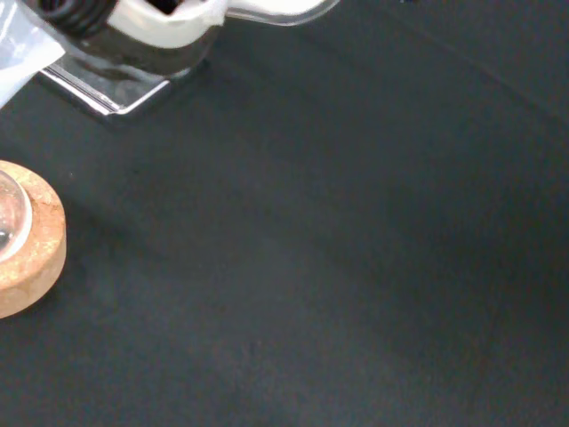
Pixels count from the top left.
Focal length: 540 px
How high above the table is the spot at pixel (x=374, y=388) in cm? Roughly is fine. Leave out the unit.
0
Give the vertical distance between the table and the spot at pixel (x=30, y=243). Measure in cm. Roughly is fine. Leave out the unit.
3
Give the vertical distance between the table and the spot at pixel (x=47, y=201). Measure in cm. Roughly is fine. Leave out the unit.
3
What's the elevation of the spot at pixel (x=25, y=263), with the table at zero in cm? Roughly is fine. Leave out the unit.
3
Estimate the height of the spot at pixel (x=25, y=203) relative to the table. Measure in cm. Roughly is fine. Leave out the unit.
4
